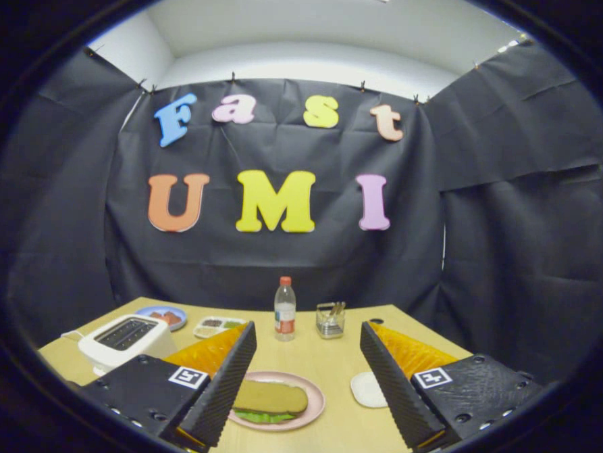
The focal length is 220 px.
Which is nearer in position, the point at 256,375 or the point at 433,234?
the point at 256,375

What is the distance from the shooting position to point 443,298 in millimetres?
905

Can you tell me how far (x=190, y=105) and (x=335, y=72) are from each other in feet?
3.189

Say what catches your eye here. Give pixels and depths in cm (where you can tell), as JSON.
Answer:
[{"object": "small white tray", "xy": [367, 389]}, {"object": "plastic bottle", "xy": [285, 310], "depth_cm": 56.9}, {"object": "clear holder", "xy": [329, 320]}, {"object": "compartment tray", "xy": [217, 325], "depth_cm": 61.7}, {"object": "blue plate", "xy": [174, 327], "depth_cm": 53.8}, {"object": "pink plate", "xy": [311, 391], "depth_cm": 30.1}]

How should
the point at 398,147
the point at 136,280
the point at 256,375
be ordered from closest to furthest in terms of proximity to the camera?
1. the point at 256,375
2. the point at 136,280
3. the point at 398,147

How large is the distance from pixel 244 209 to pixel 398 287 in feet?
2.863

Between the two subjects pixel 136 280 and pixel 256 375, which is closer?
pixel 256 375

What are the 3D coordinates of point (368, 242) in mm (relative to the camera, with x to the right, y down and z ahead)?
(319, 87, 1006)

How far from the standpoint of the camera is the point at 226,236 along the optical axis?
930 millimetres

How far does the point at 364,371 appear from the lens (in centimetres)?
39.7

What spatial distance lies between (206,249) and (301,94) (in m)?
1.059

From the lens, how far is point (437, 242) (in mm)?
973

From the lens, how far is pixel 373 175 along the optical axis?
101.9cm

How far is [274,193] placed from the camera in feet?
3.203

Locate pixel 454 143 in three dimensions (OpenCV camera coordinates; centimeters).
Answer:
(82.2, -53.0, 88.6)

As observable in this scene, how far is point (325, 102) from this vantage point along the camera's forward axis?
1.032 meters

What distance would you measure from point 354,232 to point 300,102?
0.860 metres

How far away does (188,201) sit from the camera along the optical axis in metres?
0.915
